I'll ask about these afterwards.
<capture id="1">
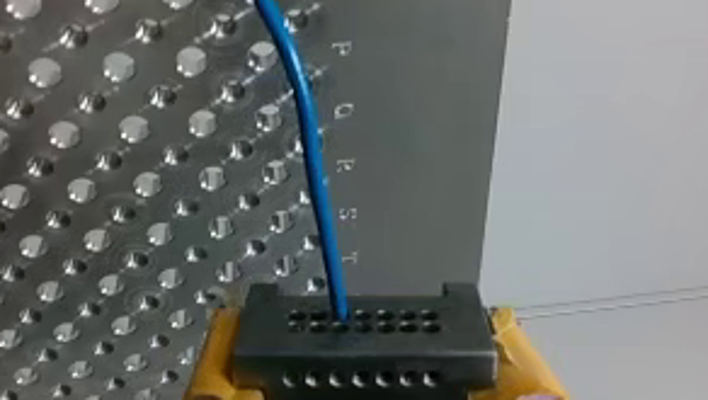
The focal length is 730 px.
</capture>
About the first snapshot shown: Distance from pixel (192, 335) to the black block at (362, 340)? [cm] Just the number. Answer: 17.2
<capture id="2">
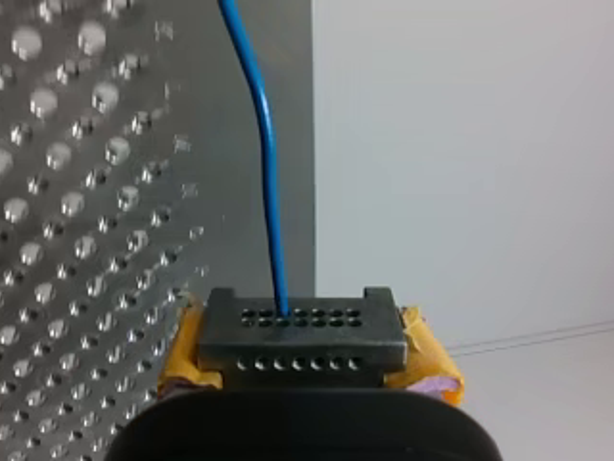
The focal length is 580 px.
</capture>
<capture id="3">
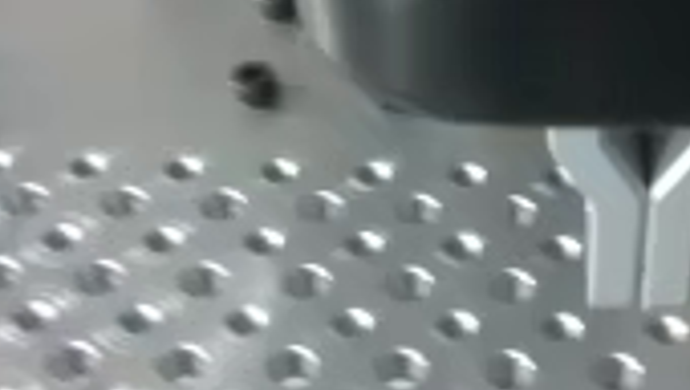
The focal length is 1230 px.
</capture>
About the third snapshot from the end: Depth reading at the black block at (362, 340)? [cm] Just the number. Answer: 11.2
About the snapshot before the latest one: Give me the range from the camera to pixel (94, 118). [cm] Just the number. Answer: 19.8
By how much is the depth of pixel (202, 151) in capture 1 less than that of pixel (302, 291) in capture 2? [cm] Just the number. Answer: 3.4
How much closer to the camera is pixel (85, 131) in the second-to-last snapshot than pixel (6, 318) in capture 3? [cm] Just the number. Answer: 4.7
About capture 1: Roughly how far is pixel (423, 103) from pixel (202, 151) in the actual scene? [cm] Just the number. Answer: 7.0
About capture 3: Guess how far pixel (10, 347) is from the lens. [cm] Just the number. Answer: 24.2
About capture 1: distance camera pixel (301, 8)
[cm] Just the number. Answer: 20.4
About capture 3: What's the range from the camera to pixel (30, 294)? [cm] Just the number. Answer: 25.1
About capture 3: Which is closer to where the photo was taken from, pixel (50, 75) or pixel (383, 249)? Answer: pixel (383, 249)
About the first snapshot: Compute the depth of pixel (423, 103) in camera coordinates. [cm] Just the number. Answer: 22.6
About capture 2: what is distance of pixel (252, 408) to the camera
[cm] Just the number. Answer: 7.8
